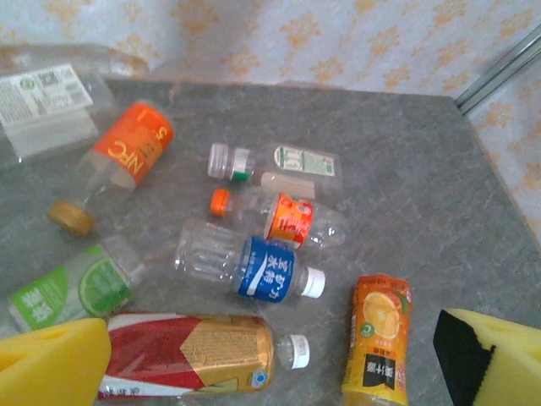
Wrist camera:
Operator: Sorting by position in the frame with the lowest in the image listed first, which of the red-labelled bottle @ x=190, y=356 or the blue-labelled bottle @ x=264, y=272 comes first?
[1] the red-labelled bottle
[2] the blue-labelled bottle
Robot: 1
Operator: To push the red-labelled bottle @ x=190, y=356 away from the gripper, which side of it should your hand go on, right or left, as seen from the camera?
[1] left
[2] right
Robot: 2
